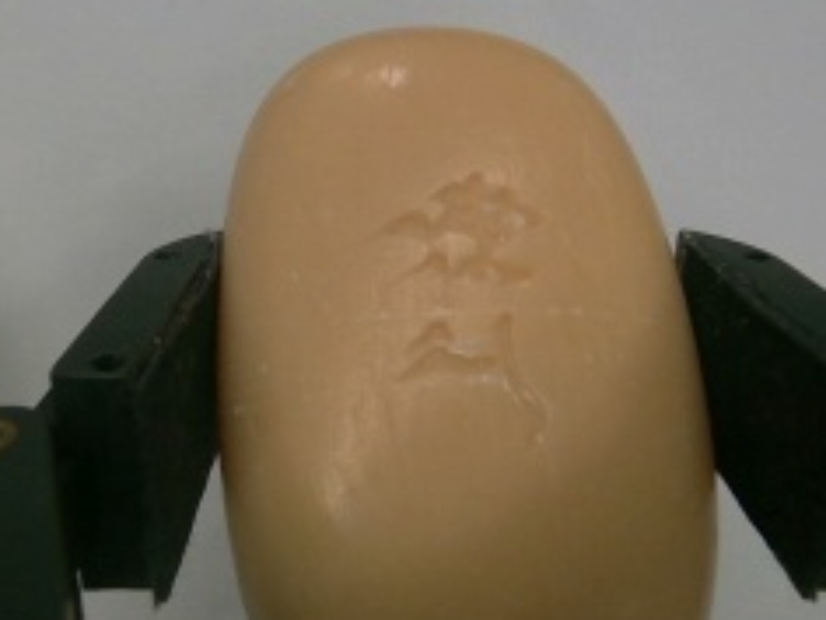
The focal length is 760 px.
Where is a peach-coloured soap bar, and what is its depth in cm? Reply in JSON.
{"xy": [467, 443], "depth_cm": 7.4}
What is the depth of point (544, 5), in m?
0.224
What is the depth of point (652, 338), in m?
0.083
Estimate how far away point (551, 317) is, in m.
0.080
